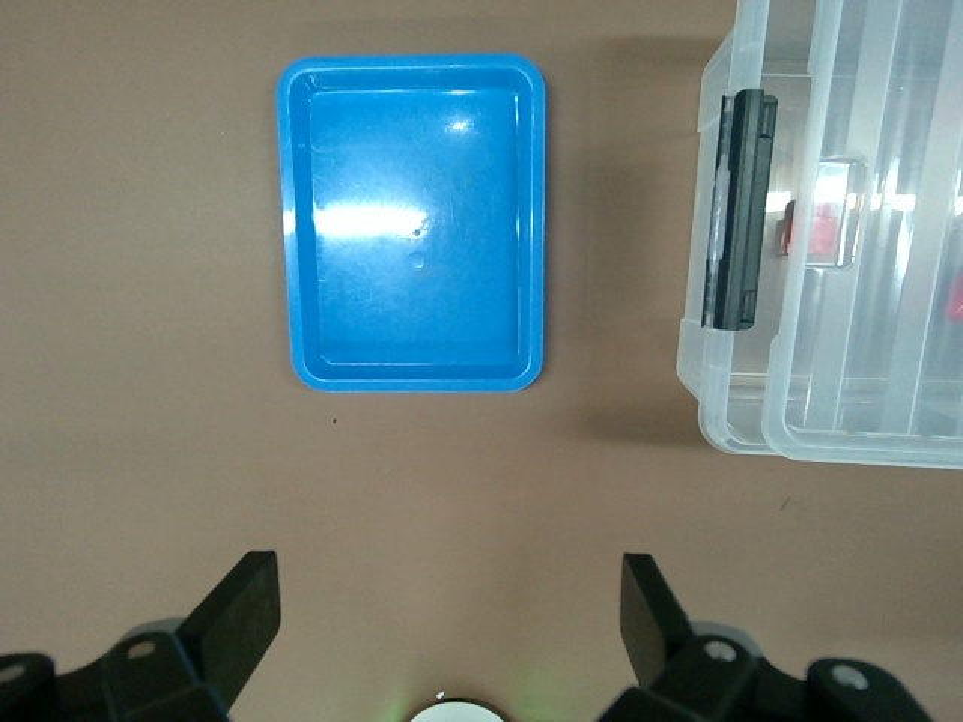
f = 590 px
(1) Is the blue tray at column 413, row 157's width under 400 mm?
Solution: yep
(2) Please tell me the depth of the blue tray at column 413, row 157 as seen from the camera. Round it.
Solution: Maybe 24 in.
